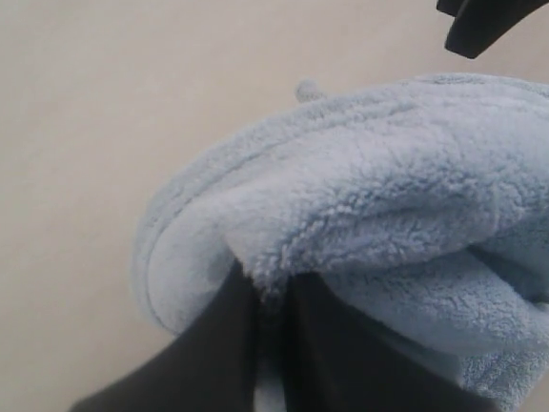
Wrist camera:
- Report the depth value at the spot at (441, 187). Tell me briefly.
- Roughly 111 mm.
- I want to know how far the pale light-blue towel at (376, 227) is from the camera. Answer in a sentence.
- It's roughly 114 mm from the lens.
